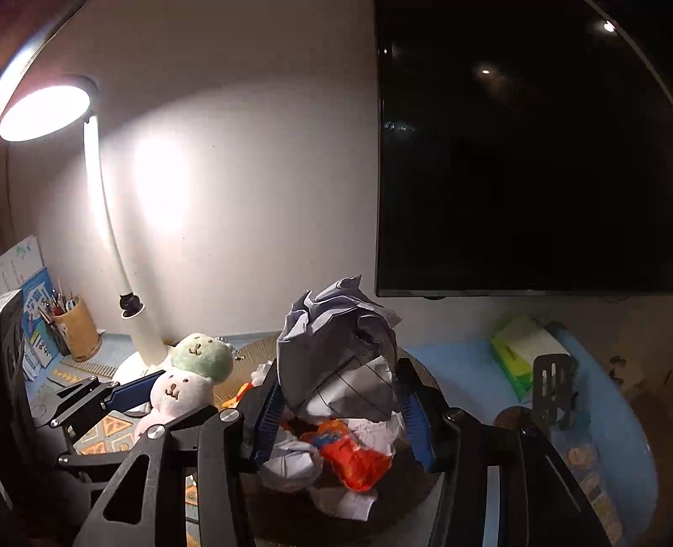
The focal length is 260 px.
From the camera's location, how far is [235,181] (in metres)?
0.288

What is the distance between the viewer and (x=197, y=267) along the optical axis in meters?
0.346

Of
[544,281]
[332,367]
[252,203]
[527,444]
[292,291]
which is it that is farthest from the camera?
[292,291]

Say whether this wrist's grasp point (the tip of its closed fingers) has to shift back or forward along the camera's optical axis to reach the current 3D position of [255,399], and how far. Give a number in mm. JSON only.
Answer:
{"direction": "back", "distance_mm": 44}

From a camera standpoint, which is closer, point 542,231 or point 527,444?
point 527,444

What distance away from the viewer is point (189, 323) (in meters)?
0.395

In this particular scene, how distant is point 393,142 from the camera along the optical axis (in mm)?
177

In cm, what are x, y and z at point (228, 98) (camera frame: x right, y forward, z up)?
(-13.9, 22.9, 24.9)

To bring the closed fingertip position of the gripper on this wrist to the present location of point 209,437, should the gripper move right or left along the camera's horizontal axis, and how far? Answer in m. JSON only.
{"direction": "left", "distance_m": 0.039}

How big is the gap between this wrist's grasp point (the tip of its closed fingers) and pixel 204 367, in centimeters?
10.1

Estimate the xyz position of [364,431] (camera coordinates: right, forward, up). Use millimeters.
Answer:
(23, 222, -126)

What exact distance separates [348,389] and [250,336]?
343mm

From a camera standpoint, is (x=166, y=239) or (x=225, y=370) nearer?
(x=225, y=370)

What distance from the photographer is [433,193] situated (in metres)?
0.196

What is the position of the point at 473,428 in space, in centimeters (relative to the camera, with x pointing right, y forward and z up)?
(4.1, 6.4, -4.0)

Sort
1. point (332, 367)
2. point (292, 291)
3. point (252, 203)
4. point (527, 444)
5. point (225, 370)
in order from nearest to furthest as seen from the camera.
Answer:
point (527, 444) < point (332, 367) < point (225, 370) < point (252, 203) < point (292, 291)

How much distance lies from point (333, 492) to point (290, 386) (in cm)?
14.3

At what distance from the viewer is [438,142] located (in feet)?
0.567

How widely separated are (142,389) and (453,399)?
0.357 m

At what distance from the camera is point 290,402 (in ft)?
0.328

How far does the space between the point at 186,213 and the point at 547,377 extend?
498 millimetres

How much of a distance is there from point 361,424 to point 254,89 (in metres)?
0.397

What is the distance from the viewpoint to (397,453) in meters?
0.215

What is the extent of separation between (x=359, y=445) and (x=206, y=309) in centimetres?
31.2

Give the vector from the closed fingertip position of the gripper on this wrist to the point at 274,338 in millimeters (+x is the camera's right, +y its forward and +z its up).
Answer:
(-87, 201, -16)

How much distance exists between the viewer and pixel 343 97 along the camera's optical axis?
237mm

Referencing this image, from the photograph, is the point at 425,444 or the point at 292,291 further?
the point at 292,291
